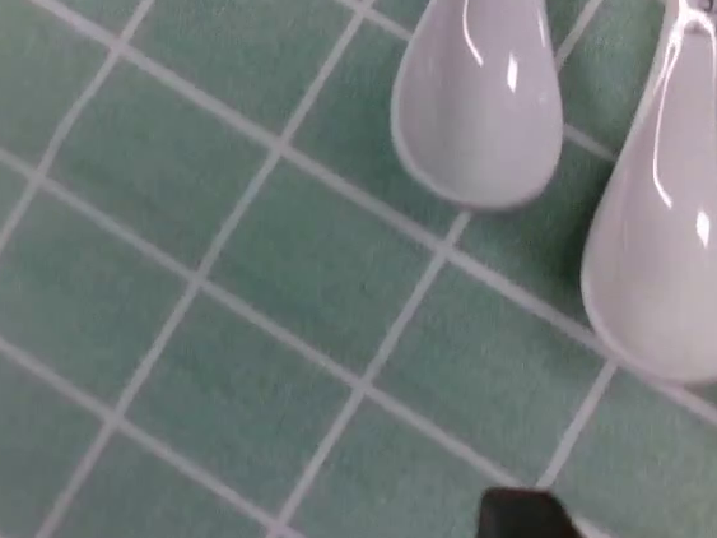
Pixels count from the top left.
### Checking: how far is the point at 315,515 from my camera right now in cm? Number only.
28.4

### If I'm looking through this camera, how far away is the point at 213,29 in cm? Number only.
29.3

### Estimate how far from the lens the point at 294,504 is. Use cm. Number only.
28.4

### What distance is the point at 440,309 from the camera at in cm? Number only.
28.7

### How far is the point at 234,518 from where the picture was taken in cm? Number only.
28.4

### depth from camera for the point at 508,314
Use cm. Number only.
28.7

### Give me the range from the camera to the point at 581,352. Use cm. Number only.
28.7

